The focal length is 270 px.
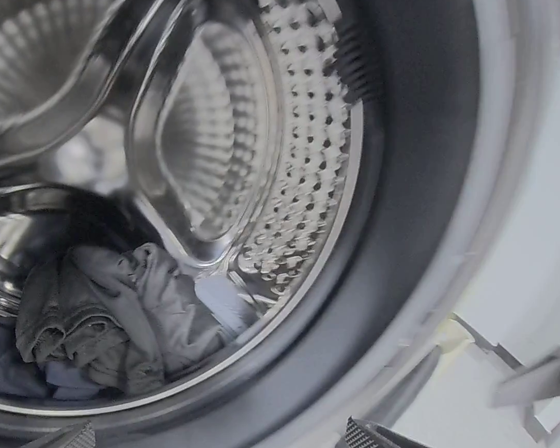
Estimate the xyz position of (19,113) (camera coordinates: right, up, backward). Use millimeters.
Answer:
(-249, 132, -189)

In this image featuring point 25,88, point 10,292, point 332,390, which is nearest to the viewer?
point 332,390

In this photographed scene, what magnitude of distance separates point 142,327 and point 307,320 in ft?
0.455

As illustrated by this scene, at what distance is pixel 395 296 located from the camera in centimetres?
15.0

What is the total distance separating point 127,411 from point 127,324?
0.242 ft

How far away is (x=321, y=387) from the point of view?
157 millimetres

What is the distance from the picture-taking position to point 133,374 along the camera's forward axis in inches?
6.98

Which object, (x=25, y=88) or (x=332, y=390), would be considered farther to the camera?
(x=25, y=88)

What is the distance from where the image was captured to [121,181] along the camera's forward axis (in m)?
0.281

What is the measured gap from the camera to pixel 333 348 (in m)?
0.168

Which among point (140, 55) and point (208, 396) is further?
point (140, 55)

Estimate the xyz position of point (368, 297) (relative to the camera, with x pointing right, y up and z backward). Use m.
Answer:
(0.057, -0.044, -0.164)

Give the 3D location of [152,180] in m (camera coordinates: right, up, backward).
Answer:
(-0.152, 0.059, -0.306)

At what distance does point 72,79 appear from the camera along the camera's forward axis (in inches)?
8.31

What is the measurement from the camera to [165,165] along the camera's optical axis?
12.26 inches

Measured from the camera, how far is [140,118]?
26.5cm

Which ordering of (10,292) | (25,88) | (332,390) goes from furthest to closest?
(10,292), (25,88), (332,390)

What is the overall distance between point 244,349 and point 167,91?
0.286 m

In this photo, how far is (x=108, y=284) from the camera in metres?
0.196

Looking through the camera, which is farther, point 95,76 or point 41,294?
point 95,76

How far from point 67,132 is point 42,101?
4.3cm

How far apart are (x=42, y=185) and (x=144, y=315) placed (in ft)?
0.657

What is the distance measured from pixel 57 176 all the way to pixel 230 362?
0.899ft
